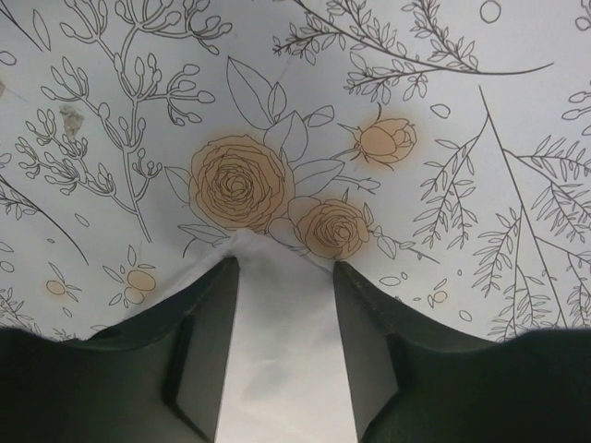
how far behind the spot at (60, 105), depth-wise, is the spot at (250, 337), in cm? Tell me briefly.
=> by 4.5 cm
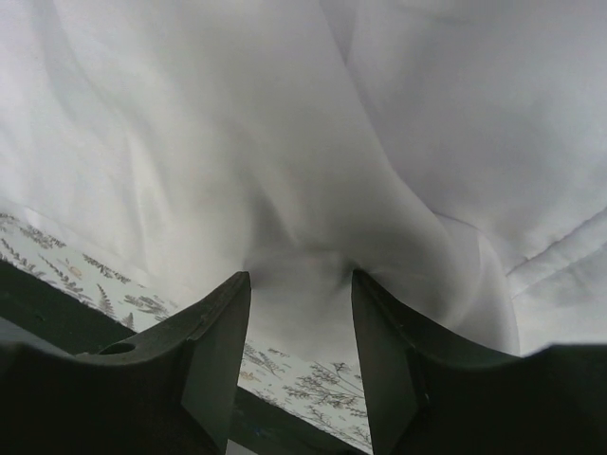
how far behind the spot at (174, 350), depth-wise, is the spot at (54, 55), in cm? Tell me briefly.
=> by 6.1 cm
